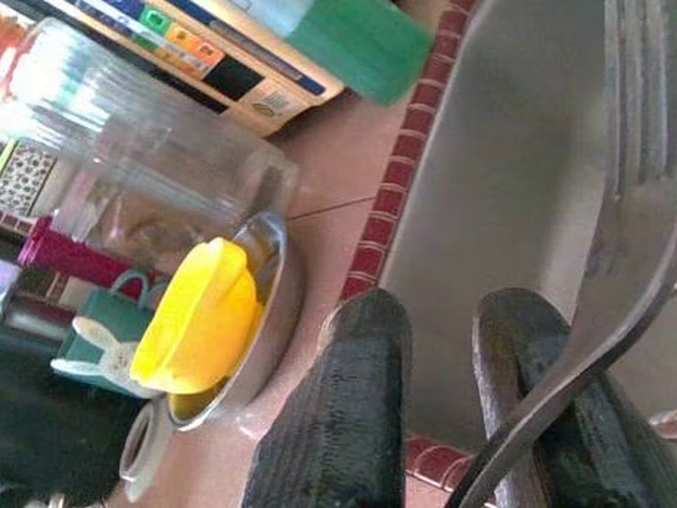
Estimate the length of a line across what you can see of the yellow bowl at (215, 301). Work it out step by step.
True size ≈ 10.5 cm
Endpoints: (169, 391), (242, 250)
Apparent size = sqrt((242 - 169)^2 + (391 - 250)^2) = 159 px
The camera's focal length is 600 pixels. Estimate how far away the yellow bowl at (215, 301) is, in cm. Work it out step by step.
Distance from the camera = focal length * true size / apparent size = 600 * 10.5 / 159 = 39.6 cm
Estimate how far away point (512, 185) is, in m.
0.39
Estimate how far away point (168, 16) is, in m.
0.40
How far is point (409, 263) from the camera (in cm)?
34.7
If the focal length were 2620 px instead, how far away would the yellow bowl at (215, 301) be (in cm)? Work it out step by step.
Distance from the camera = focal length * true size / apparent size = 2620 * 10.5 / 159 = 173.0 cm
